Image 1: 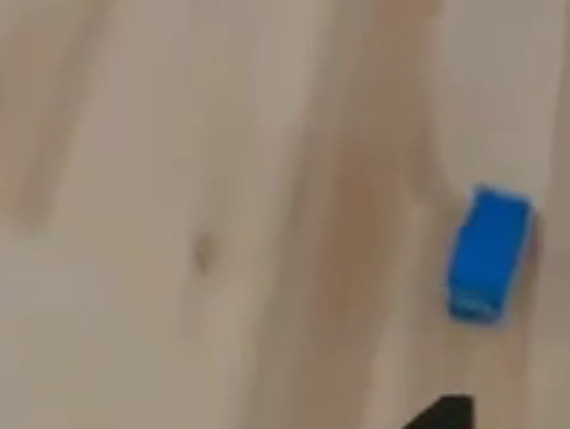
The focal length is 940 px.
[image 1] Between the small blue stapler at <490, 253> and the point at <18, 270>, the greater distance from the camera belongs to the point at <18, 270>.
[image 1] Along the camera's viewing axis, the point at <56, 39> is 0.341 metres out.
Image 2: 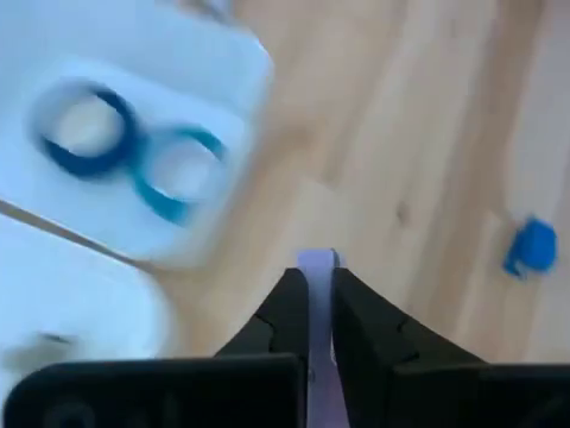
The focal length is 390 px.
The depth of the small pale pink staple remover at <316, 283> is 0.096 metres.
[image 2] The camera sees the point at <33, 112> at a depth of 0.279 metres.
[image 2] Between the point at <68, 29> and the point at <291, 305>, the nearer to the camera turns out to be the point at <291, 305>.
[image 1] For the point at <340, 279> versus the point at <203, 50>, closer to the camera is the point at <340, 279>.
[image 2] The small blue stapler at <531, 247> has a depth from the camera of 0.240 metres.
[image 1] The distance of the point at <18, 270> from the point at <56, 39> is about 0.083 metres.
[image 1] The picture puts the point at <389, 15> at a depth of 0.326 metres.
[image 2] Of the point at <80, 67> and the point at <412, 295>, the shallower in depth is the point at <412, 295>.
